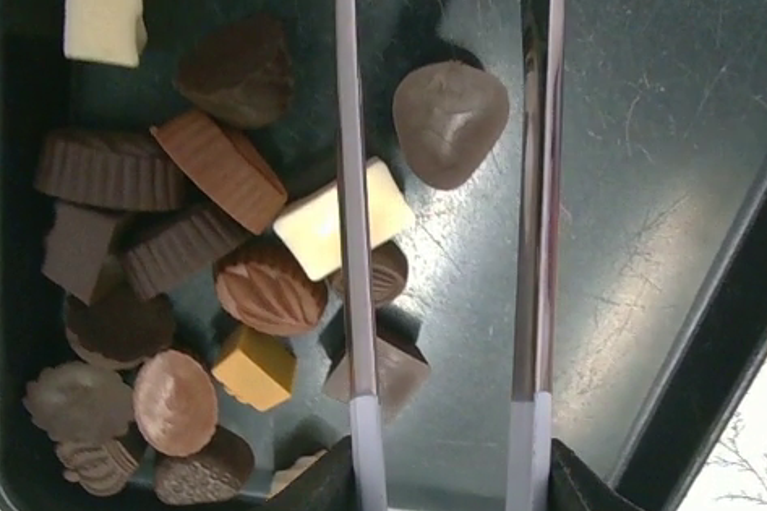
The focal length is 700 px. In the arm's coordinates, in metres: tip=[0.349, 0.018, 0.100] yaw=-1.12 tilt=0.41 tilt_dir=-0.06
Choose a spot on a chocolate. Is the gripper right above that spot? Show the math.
Chocolate: pixel (234, 78)
Spot straight below the gripper: (453, 446)
Gap right in the image ≈ -0.040 m
Gap up in the image ≈ 0.066 m
Image right, in the arm's axes = (cos(yaw), sin(yaw)) = (cos(-1.12), sin(-1.12)) = (0.436, -0.900)
Image up, in the arm's axes = (-sin(yaw), cos(yaw)) = (0.900, 0.436)
Move = gap right * image right + gap up * image up = -0.040 * (0.436, -0.900) + 0.066 * (0.900, 0.436) = (0.042, 0.065) m
Target = tip + move = (0.349, 0.018) + (0.042, 0.065) = (0.391, 0.083) m
Length of the move = sqrt(0.042^2 + 0.065^2) = 0.077 m
Lined up (within 0.02 m)? 0.077 >= 0.02, so no
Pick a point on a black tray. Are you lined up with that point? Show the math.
Black tray: pixel (749, 65)
Spot straight below the gripper: (453, 446)
Gap right in the image ≈ 0.109 m
Gap up in the image ≈ 0.064 m
Image right, in the arm's axes = (cos(yaw), sin(yaw)) = (cos(-1.12), sin(-1.12)) = (0.436, -0.900)
Image up, in the arm's axes = (-sin(yaw), cos(yaw)) = (0.900, 0.436)
Move = gap right * image right + gap up * image up = 0.109 * (0.436, -0.900) + 0.064 * (0.900, 0.436) = (0.105, -0.070) m
Target = tip + move = (0.349, 0.018) + (0.105, -0.070) = (0.454, -0.052) m
Length of the move = sqrt(0.105^2 + (-0.070)^2) = 0.126 m
Lined up (within 0.02 m)? 0.126 >= 0.02, so no
